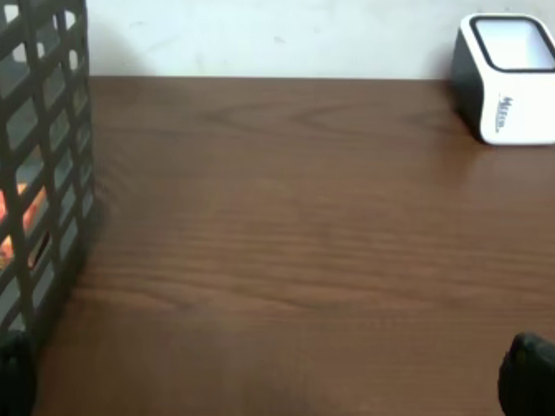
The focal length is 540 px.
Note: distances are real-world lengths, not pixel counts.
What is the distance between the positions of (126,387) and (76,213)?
0.10 meters

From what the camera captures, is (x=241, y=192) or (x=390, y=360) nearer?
(x=390, y=360)

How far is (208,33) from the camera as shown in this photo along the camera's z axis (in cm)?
56.3

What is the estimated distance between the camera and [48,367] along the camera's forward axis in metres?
0.28

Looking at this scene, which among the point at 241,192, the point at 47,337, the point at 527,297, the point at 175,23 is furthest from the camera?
the point at 175,23

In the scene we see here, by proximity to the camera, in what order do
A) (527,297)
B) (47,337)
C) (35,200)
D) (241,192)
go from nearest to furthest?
1. (35,200)
2. (47,337)
3. (527,297)
4. (241,192)

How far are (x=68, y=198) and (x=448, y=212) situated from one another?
0.27 metres

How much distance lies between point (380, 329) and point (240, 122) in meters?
0.26

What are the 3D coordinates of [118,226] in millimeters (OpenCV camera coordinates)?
(-113, 13, 377)

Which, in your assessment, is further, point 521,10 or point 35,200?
point 521,10

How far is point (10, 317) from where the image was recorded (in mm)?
233

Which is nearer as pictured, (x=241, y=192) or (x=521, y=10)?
(x=241, y=192)

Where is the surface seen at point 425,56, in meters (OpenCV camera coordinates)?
(0.163, -0.168, 0.587)

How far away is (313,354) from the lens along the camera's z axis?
0.980ft

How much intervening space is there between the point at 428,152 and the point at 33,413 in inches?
14.25

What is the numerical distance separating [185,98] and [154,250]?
0.23 meters

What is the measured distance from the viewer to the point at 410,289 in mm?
340

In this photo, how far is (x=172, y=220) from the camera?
1.266ft

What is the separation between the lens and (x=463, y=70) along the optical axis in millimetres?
514

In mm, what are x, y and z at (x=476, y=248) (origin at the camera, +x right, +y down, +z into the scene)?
(137, 27, 375)

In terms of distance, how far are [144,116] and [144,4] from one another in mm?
128

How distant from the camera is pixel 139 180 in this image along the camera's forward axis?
42.3cm

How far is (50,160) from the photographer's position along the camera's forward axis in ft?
0.81
